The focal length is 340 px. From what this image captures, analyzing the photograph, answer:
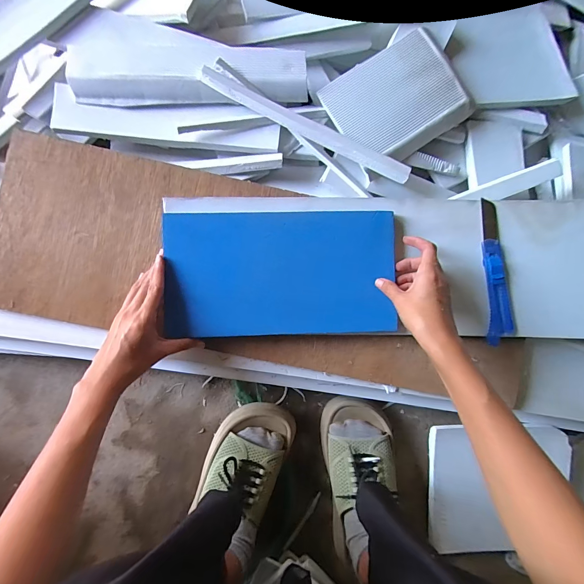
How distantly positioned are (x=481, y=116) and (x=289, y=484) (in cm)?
60.9

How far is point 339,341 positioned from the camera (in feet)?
1.443

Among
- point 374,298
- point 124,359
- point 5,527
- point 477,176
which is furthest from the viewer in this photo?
point 477,176

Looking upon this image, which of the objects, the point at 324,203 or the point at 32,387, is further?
the point at 32,387

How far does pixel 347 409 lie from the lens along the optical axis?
1.600 feet

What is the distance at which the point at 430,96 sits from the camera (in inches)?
17.48

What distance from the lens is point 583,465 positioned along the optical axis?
540mm

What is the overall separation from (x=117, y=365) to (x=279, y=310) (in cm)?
19.2

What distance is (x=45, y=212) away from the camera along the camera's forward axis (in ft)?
1.380

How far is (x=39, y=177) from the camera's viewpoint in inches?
16.56

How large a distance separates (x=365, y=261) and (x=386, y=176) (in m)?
0.115

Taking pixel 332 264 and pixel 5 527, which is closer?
pixel 5 527

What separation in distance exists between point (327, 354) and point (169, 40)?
0.441m

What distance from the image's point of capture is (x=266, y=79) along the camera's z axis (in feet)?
1.400

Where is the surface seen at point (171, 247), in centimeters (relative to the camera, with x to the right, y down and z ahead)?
(-14.3, -5.2, 39.9)

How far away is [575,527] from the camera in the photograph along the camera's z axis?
0.245 meters

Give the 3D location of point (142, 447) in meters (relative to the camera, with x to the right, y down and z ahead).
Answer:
(-0.219, 0.227, 0.491)

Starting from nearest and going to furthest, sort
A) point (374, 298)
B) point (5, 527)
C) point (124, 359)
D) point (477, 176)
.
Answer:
point (5, 527) < point (124, 359) < point (374, 298) < point (477, 176)

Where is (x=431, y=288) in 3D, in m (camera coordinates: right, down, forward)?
(0.147, -0.003, 0.354)

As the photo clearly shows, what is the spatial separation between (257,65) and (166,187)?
0.192 metres

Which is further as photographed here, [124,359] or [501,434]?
[124,359]

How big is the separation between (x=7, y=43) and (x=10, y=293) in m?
0.308

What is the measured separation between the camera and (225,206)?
16.56 inches
